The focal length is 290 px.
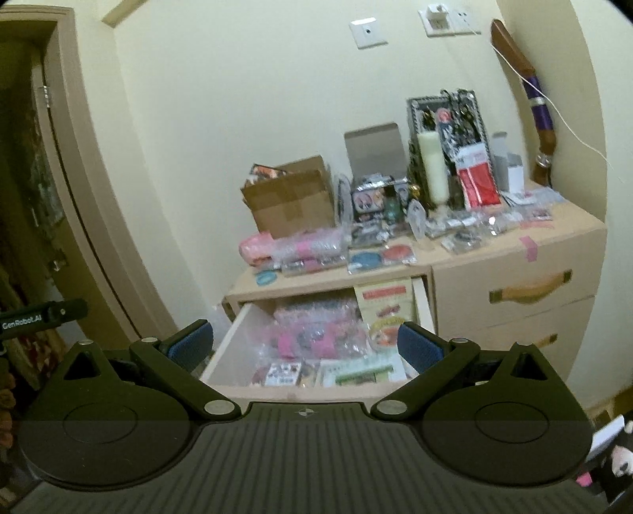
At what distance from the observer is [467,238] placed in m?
0.47

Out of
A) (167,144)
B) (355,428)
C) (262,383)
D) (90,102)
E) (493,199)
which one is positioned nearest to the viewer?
(355,428)

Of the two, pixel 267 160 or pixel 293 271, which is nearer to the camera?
pixel 293 271

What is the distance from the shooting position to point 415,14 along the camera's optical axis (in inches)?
22.07

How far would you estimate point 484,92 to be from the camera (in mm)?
612

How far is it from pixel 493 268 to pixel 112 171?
100.7 cm

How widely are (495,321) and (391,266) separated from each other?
23.4cm

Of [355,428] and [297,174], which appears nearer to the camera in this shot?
[355,428]

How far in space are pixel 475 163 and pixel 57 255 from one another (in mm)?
1471

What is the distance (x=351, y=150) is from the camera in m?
0.76

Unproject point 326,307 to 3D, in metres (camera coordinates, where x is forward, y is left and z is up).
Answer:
(0.553, -0.037, -0.106)

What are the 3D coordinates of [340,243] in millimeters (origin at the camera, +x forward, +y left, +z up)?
(509, -58, 15)

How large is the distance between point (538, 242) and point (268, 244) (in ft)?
1.88

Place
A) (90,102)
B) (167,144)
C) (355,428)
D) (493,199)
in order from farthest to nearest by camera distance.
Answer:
(167,144) > (90,102) > (493,199) > (355,428)

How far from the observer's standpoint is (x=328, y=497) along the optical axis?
3.3 cm

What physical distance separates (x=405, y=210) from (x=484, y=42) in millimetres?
560

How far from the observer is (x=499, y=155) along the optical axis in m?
0.60

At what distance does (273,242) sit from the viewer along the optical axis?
69.8cm

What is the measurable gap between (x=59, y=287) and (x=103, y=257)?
2.360 ft

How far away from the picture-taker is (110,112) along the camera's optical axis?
732 mm

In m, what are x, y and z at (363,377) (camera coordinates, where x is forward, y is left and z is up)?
(0.415, -0.086, -0.191)

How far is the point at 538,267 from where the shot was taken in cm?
39.7

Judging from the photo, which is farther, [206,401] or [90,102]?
[90,102]
